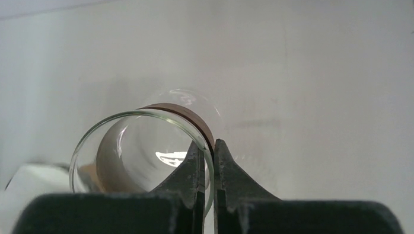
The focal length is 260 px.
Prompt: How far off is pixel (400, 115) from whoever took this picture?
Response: About 40.4 cm.

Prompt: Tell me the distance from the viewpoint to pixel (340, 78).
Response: About 43.6 cm.

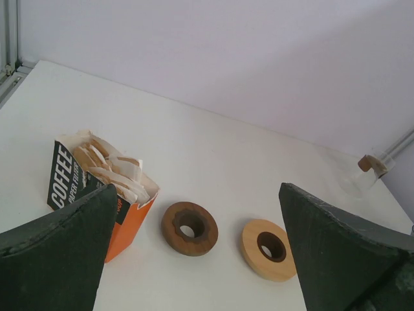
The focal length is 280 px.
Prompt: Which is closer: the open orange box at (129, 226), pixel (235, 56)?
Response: The open orange box at (129, 226).

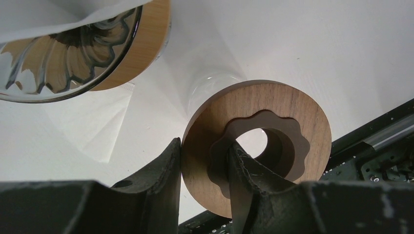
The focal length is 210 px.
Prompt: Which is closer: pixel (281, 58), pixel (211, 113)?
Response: Pixel (211, 113).

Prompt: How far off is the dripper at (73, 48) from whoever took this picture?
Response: About 11.7 cm.

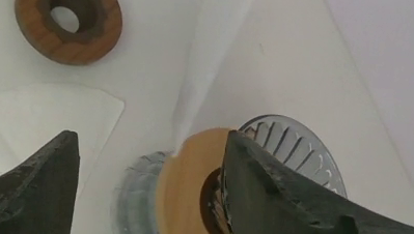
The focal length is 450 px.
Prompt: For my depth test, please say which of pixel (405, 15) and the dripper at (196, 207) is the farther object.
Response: Pixel (405, 15).

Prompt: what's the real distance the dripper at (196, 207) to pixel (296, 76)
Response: About 32.5 cm.

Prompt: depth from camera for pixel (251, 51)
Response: About 55.5 cm.

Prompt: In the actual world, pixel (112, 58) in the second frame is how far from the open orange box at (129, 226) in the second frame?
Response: About 48.4 cm.

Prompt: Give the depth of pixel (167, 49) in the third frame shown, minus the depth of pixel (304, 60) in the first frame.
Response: -20.7 cm.

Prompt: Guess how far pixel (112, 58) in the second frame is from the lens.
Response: About 68.4 cm.

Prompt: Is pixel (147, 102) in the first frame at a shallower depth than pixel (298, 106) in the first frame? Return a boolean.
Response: False

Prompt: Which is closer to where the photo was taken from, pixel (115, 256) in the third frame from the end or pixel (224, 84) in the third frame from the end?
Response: Pixel (115, 256) in the third frame from the end.

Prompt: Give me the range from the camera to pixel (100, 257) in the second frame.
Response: About 12.2 cm.

